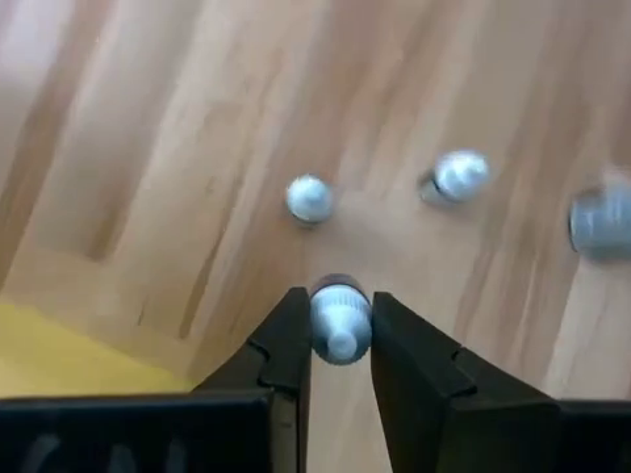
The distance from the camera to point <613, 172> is 8.8 in.
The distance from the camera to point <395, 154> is 8.5 in.
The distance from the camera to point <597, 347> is 8.5 in.
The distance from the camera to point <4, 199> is 7.8 in.
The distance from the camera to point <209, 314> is 8.0 in.
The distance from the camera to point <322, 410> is 8.0 in.
